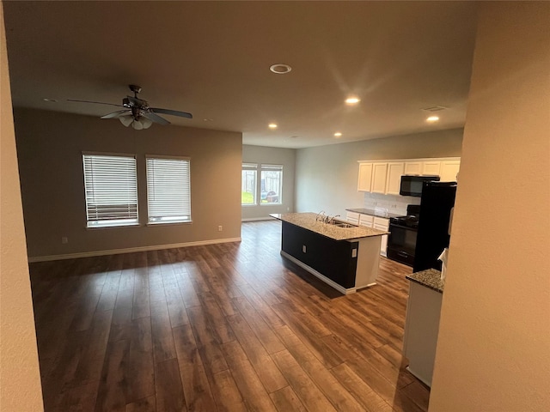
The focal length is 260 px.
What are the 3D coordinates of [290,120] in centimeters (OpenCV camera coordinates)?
(26, -146, 439)

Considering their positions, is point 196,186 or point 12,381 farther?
point 196,186

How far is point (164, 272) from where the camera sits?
14.0 feet

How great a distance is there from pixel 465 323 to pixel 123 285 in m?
4.05

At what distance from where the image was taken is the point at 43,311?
3.01 m

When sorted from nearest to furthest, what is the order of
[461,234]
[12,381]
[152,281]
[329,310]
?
1. [12,381]
2. [461,234]
3. [329,310]
4. [152,281]

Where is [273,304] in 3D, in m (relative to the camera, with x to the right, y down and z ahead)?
(-0.02, 1.27, 3.32)

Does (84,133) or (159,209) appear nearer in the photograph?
(84,133)

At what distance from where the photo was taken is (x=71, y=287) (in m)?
3.61

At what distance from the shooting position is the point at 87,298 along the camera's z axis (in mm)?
3350

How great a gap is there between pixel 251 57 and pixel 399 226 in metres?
4.11

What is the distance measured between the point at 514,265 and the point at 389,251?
426 cm

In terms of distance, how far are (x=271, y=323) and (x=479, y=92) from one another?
272 cm

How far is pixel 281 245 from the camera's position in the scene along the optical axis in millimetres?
5516

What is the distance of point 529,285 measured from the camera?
3.61ft

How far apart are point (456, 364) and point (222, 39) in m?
2.49

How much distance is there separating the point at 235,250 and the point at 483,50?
5032mm

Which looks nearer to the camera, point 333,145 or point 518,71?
point 518,71

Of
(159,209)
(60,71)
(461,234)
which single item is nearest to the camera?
(461,234)

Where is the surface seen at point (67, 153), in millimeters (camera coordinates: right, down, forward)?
(-3619, -921, 4484)

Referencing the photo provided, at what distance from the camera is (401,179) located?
510 cm

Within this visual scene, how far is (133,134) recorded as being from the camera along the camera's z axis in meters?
4.92

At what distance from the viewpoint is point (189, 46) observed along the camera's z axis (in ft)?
6.32
